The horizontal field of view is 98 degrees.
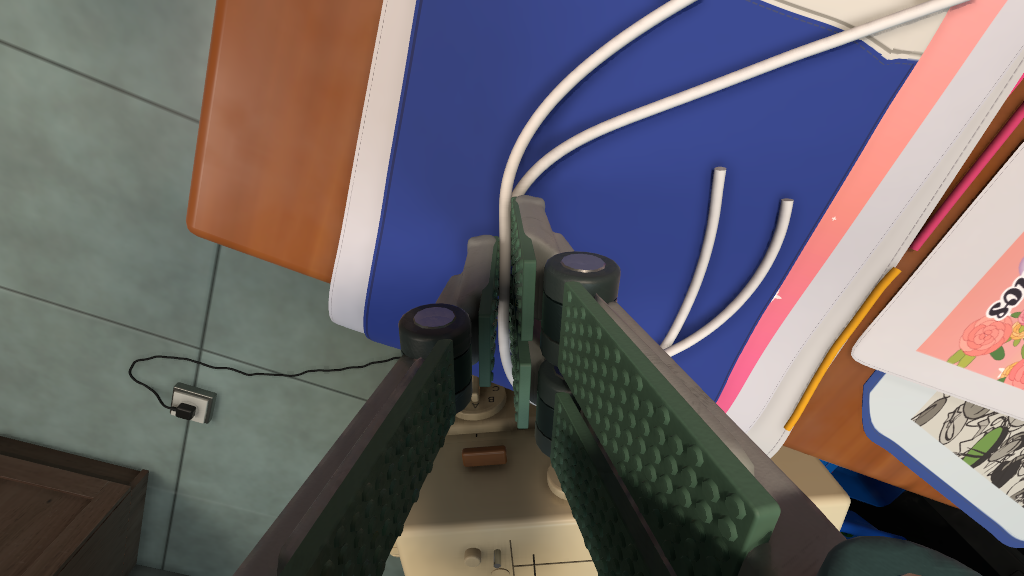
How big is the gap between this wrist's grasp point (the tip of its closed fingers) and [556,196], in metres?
0.05

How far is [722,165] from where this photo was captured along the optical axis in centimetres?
19.8

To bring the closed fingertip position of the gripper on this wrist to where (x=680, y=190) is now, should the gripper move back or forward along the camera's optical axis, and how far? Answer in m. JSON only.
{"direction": "forward", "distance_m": 0.026}

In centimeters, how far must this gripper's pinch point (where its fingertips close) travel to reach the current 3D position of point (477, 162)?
5.8

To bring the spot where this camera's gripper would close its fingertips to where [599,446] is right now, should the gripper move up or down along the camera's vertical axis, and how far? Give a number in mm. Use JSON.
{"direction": "down", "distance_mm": 39}

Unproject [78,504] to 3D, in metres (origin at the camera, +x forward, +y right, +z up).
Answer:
(1.171, -1.131, -0.565)

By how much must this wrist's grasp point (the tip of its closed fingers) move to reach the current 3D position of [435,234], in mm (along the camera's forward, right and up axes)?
(31, -32, 24)

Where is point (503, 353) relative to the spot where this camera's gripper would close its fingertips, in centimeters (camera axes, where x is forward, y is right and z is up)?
(3.0, -0.1, -3.1)

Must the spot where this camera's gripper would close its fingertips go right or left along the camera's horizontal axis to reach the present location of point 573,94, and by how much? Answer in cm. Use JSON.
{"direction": "right", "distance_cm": 2.8}

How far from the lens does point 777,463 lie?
1.274 ft

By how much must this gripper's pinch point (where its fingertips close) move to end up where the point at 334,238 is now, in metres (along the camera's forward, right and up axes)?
(0.037, -0.081, 0.022)

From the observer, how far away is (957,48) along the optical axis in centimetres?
18.1

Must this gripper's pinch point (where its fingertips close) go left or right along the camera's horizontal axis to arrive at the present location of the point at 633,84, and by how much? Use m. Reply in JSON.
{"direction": "right", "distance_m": 0.052}

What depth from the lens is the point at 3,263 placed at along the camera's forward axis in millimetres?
1031

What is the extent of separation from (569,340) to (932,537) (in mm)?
1649

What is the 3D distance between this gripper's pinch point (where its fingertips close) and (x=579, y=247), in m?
0.05

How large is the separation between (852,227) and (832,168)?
0.03 m

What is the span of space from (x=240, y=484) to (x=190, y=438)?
0.21 metres

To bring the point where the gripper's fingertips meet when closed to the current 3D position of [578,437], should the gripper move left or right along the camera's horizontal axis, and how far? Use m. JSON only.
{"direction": "right", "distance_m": 0.019}

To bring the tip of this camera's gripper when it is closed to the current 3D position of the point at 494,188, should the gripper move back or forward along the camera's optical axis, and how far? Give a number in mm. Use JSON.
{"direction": "forward", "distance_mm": 23}
